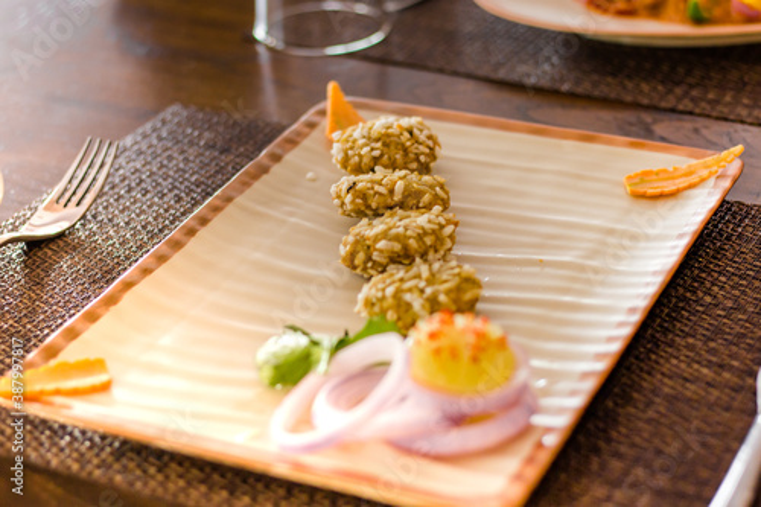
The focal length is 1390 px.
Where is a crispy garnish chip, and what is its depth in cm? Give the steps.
Pixel: (678, 175)
Endpoints: (627, 191), (741, 153)
Size in the image = √((741 − 627)² + (191 − 153)²) = 120 px
Physical size ≈ 5.3 cm
Distance = focal length × physical size / size in the image = 1390 × 5.3 / 120 = 61.4 cm
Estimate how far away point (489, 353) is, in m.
0.473
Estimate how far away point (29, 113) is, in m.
0.771
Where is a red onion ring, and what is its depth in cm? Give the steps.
Pixel: (431, 413)
Endpoints: (312, 410), (531, 413)
Size in the image = √((531 − 312)² + (413 − 410)²) = 219 px
Physical size ≈ 7.4 cm
Distance = focal length × physical size / size in the image = 1390 × 7.4 / 219 = 47.0 cm
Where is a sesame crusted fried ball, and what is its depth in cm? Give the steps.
Pixel: (419, 291)
Endpoints: (356, 303), (480, 280)
Size in the image = √((480 − 356)² + (303 − 280)²) = 126 px
Physical size ≈ 4.8 cm
Distance = focal length × physical size / size in the image = 1390 × 4.8 / 126 = 53.0 cm
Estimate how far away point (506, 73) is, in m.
0.785
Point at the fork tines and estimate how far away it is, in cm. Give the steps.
Pixel: (85, 172)
Endpoints: (61, 204), (110, 140)
Size in the image = √((110 − 61)² + (204 − 140)²) = 81 px
Physical size ≈ 3.8 cm
Distance = focal length × physical size / size in the image = 1390 × 3.8 / 81 = 65.2 cm
